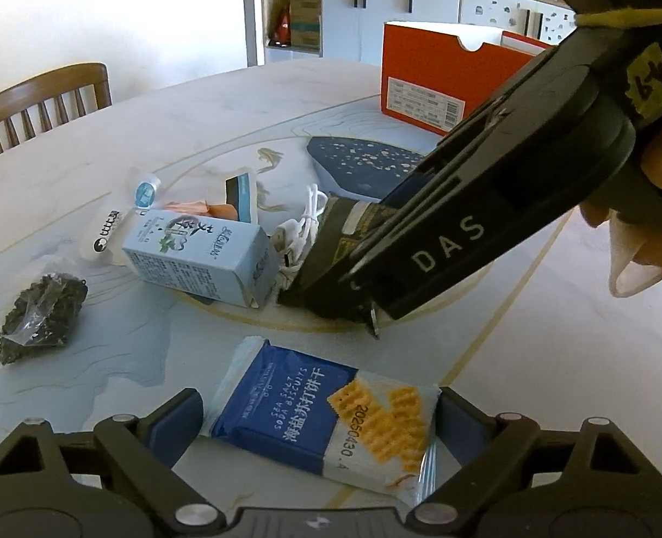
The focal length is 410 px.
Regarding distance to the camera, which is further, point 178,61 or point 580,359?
point 178,61

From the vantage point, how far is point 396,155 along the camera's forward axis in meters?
0.34

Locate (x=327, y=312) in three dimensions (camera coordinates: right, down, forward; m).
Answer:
(-0.002, 0.019, 0.180)

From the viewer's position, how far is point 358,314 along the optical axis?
0.18 m

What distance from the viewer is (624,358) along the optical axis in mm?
172

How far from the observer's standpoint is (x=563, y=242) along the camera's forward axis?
25.0 centimetres

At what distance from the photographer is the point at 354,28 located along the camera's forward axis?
7.373 feet

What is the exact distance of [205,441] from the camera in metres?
0.14

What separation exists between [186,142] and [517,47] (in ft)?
1.66

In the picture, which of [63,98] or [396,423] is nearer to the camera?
[396,423]

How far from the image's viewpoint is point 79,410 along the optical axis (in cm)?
14.4

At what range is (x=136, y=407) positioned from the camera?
148 mm

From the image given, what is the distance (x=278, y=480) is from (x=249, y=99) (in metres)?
0.46

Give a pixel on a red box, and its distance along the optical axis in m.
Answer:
(435, 82), 0.376 m

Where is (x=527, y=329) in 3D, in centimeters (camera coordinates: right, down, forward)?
(10.0, 2.9, 18.7)

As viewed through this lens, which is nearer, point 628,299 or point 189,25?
point 628,299

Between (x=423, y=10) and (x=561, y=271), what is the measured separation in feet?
7.35

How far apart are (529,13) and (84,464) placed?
221.7cm
